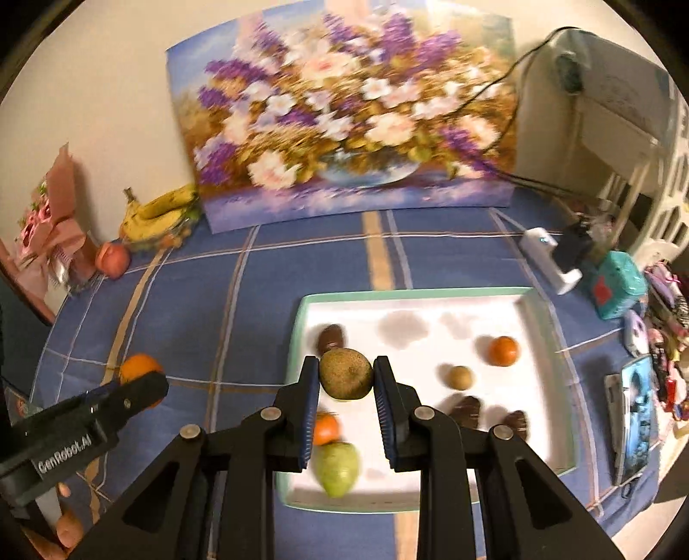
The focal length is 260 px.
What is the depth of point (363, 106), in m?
0.323
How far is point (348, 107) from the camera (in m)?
0.325
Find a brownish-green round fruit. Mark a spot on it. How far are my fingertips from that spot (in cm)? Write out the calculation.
Where the fingertips would meet: at (345, 368), depth ≈ 12.9 cm
Brownish-green round fruit: at (345, 372), depth ≈ 10.8 cm
Ahead = object depth - fingertip depth = 10.8 - 12.9 = -2.1 cm
Right of the fingertips ≈ 0.0 cm
Down from the fingertips ≈ -0.5 cm
Straight-line distance = sqrt(ahead^2 + right^2 + down^2) = sqrt((-2.1)^2 + 0.0^2 + (-0.5)^2) = 2.2 cm
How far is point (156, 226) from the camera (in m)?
0.411
